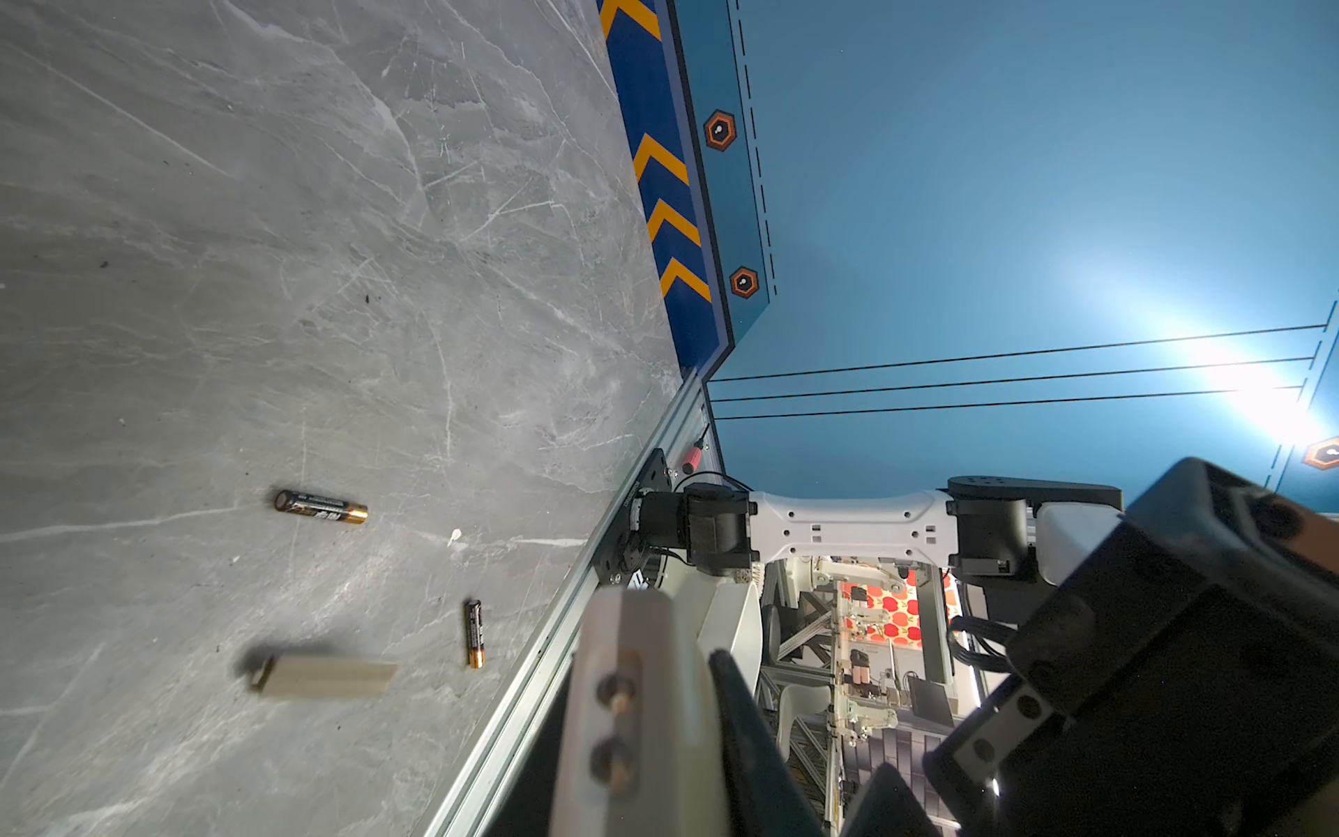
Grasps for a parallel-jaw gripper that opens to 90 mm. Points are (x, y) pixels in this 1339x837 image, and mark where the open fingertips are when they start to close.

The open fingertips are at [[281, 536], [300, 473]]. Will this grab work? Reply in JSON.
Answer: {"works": true}

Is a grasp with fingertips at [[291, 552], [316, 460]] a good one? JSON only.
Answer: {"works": true}

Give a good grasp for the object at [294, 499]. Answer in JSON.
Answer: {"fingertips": [[237, 490], [384, 521]]}

